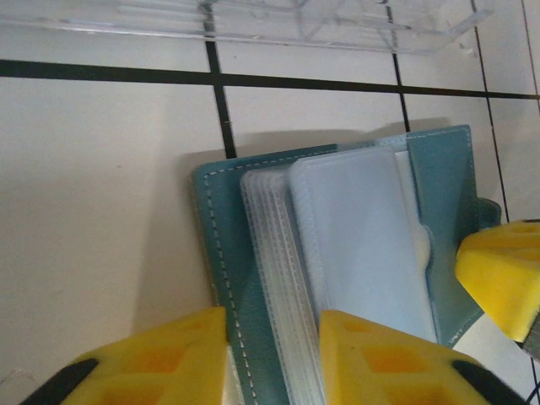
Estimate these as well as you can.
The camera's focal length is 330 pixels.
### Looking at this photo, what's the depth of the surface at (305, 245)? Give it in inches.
3.7

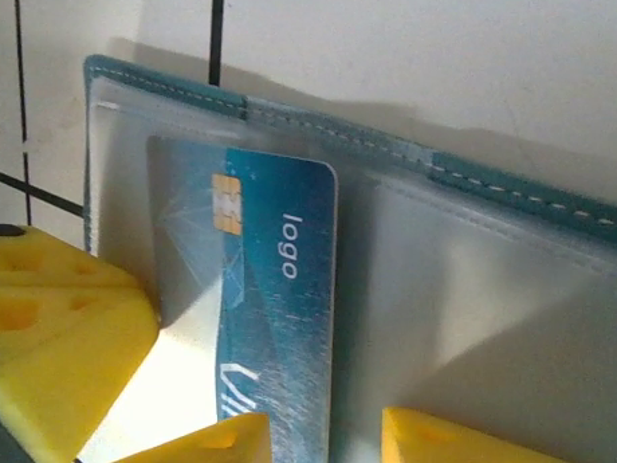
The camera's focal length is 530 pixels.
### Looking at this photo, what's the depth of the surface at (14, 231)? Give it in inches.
5.2

